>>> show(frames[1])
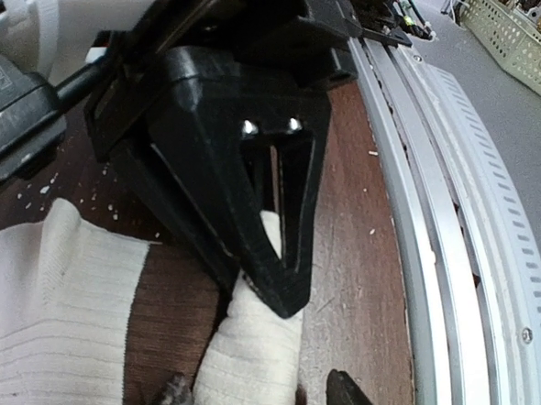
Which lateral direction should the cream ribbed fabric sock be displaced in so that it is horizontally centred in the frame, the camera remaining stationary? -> right
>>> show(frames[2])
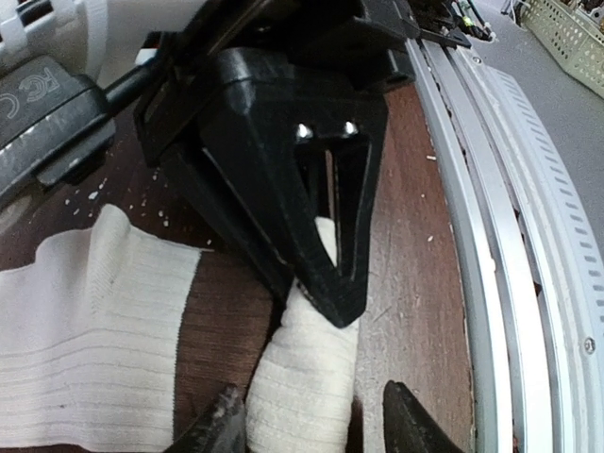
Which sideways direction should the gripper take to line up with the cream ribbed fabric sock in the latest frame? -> left
